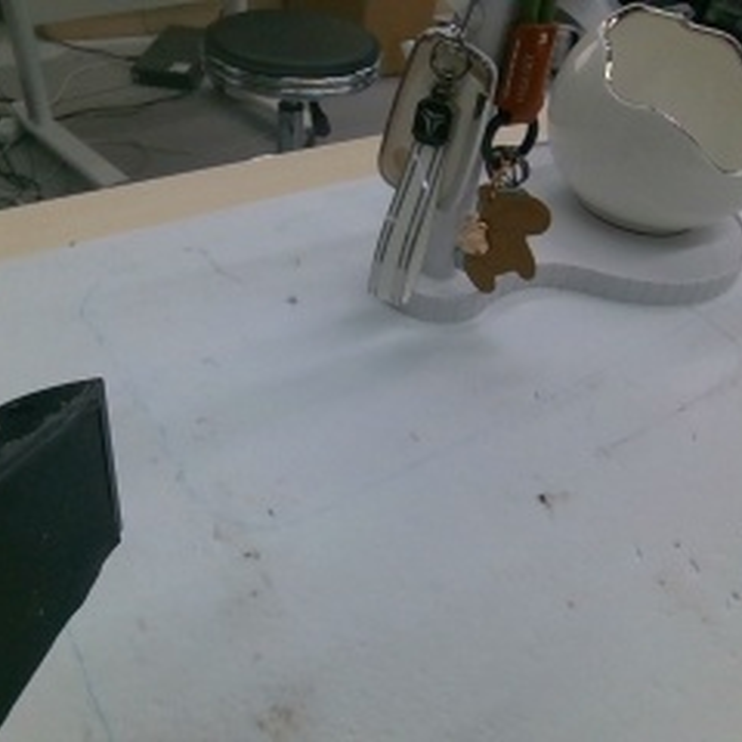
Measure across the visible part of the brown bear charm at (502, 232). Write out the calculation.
True size ≈ 4.9 cm
Edge pixels: (484, 292), (517, 189)
Apparent size = √((517 - 484)² + (292 - 189)²) = 108 px
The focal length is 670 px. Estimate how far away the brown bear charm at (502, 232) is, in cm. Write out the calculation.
Depth = focal length × true size / apparent size = 670 × 4.9 / 108 = 30.4 cm
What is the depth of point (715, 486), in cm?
27.7
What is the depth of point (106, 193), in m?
0.427
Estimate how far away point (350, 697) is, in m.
0.201
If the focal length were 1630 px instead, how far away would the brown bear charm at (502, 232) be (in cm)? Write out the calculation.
Depth = focal length × true size / apparent size = 1630 × 4.9 / 108 = 74.0 cm
